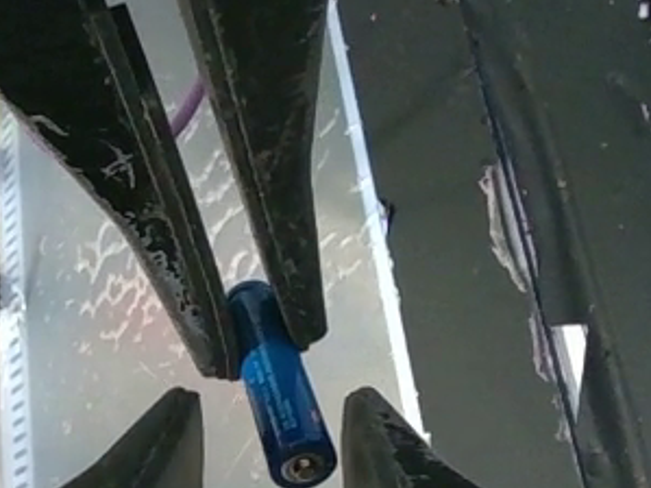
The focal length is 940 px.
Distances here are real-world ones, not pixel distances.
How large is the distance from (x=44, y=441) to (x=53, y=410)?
2.3cm

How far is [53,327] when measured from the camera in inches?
23.31

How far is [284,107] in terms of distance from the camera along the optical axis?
0.396ft

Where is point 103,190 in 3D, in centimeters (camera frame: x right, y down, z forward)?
(-2.9, -0.7, 12.1)

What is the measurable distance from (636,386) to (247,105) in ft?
0.628

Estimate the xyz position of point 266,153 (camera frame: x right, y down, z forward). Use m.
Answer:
(-0.008, -0.012, 0.124)

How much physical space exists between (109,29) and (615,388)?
0.214 m

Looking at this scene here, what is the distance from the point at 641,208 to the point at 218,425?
0.226 m

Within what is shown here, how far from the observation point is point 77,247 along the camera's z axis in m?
0.581

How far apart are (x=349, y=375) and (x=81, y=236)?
0.270m

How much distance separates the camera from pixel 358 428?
118 mm

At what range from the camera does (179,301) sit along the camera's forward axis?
0.139 meters

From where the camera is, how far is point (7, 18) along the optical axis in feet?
0.324

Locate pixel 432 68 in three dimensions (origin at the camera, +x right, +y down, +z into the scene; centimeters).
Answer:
(3.8, -6.4, 35.2)

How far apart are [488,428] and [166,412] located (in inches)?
7.82

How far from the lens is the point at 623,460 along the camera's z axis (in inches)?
10.68

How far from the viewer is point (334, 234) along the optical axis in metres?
0.383

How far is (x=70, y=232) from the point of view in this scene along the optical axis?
592 millimetres
